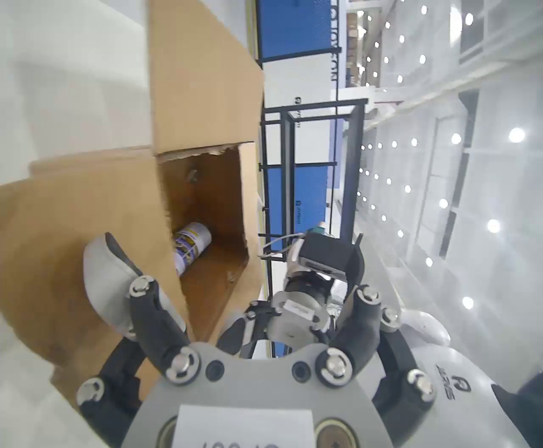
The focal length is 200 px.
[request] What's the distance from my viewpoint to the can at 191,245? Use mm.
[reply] 375 mm
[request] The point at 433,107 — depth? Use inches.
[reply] 154.2 in
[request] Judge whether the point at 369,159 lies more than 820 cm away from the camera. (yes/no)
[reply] no
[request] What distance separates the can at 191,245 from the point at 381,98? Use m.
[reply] 5.311 m
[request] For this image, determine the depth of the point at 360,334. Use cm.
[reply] 6.6 cm
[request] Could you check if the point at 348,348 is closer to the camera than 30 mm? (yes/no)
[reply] no
